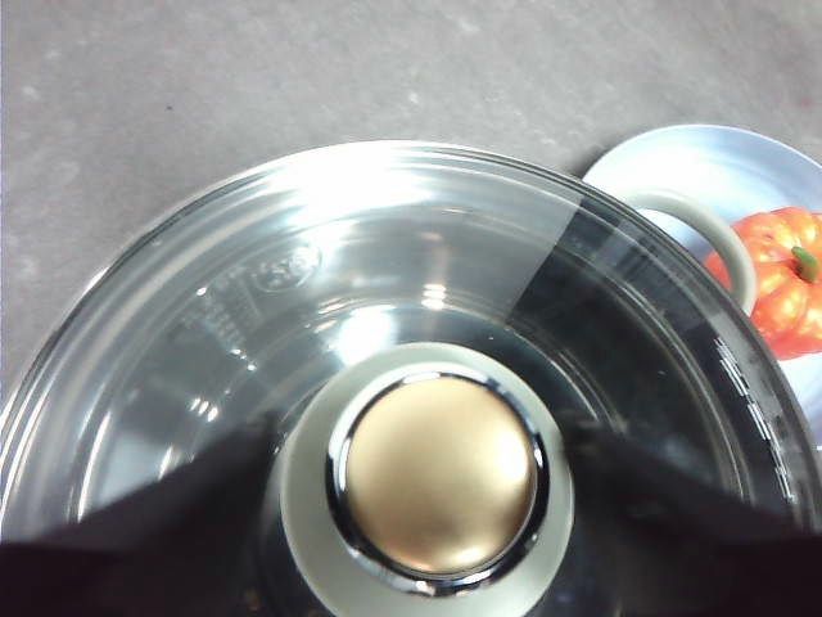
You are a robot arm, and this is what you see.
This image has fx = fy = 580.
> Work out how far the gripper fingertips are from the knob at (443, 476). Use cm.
2.3 cm
